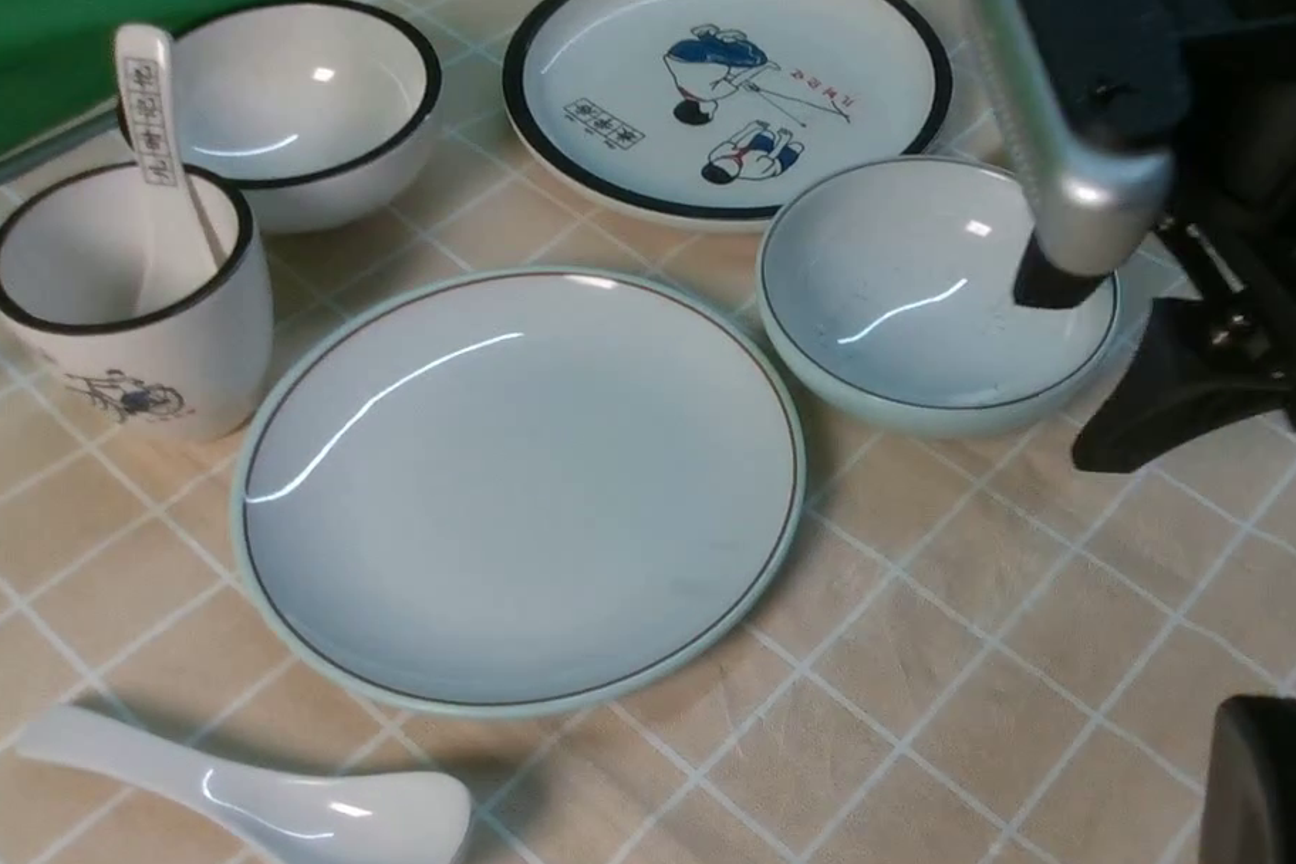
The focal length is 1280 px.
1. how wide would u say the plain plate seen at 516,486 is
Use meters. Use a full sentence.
The estimated width of the plain plate seen at 516,486 is 0.18 m.
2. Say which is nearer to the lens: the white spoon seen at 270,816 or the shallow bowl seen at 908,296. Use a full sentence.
Of the shallow bowl seen at 908,296 and the white spoon seen at 270,816, the one nearer the lens is the white spoon.
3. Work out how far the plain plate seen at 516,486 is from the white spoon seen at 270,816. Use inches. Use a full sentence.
A string stretched from the plain plate seen at 516,486 to the white spoon seen at 270,816 would measure 5 in.
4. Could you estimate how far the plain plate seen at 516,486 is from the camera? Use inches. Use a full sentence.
The range from the camera to the plain plate seen at 516,486 is 17 in.
